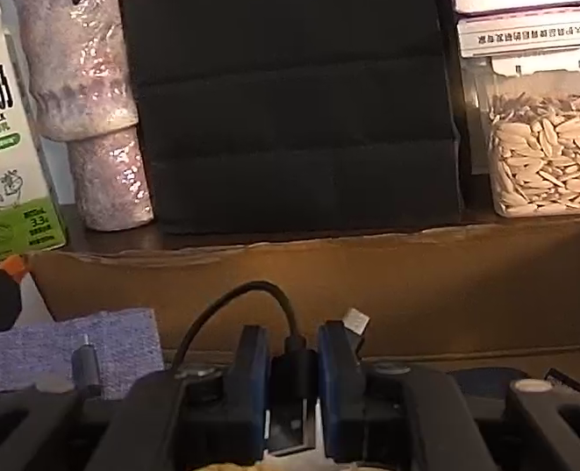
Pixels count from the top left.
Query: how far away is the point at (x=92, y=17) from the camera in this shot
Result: Estimated at 19.9 inches.
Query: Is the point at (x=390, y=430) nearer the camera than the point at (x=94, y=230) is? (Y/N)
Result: Y.
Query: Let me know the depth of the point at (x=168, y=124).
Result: Maybe 20.6 inches.
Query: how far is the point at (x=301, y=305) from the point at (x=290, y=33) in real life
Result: Looks like 9.0 inches.
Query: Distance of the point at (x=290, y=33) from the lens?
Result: 18.1 inches or so.
